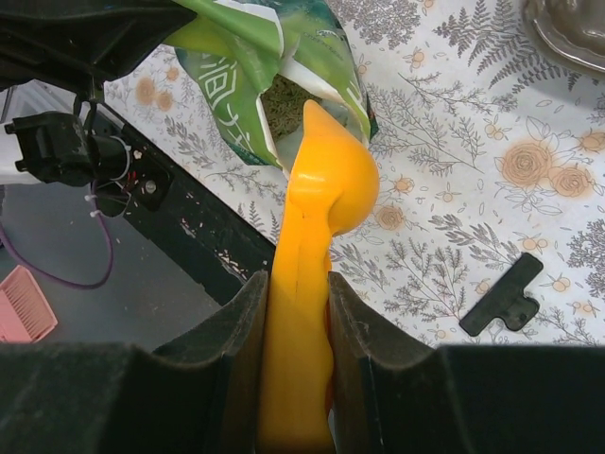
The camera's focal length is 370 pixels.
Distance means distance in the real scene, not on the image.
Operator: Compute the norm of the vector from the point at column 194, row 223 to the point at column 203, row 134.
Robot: 4.9 inches
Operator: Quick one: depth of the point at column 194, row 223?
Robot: 20.9 inches
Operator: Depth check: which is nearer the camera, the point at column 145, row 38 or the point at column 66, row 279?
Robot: the point at column 145, row 38
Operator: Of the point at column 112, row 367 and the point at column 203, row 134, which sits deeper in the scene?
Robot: the point at column 203, row 134
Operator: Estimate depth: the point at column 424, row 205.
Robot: 15.7 inches
